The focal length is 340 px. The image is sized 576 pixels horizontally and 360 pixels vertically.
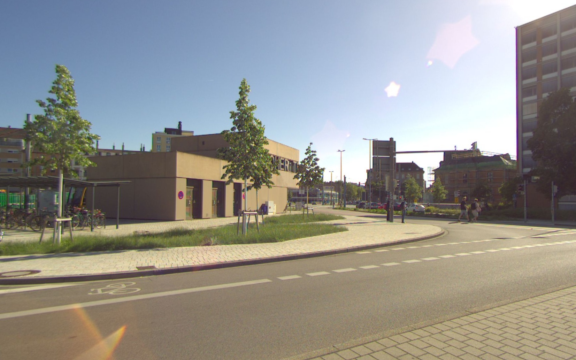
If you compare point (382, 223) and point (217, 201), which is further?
point (217, 201)

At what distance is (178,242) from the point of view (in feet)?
37.3

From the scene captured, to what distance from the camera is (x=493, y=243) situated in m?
11.1

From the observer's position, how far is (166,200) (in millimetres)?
23254

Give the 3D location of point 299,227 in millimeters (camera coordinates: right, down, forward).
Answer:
(529, 2154, 16203)

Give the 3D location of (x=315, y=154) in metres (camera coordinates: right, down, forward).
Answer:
(2.15, -1.86, 26.90)

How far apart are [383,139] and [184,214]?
15905mm

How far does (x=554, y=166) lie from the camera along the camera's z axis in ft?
151

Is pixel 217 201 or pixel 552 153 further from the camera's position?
pixel 552 153

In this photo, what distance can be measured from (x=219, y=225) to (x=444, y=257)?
13.2 metres

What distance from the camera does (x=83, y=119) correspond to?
11205 mm

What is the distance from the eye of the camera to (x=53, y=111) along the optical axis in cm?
1087

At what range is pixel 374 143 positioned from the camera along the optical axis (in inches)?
1049

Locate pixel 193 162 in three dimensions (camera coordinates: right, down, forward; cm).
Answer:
(-687, -119, 2482)

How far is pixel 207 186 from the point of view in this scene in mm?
26404

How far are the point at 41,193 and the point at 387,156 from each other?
24.9 metres

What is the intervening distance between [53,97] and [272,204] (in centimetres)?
2542

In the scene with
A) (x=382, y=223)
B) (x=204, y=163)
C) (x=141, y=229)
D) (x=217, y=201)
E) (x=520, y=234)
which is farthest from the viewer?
(x=217, y=201)

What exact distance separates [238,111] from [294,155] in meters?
29.1

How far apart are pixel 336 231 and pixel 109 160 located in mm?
19125

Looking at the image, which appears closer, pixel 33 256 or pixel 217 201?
pixel 33 256

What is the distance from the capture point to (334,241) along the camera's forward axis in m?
11.2

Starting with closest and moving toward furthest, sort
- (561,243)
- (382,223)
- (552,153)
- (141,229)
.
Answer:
1. (561,243)
2. (141,229)
3. (382,223)
4. (552,153)
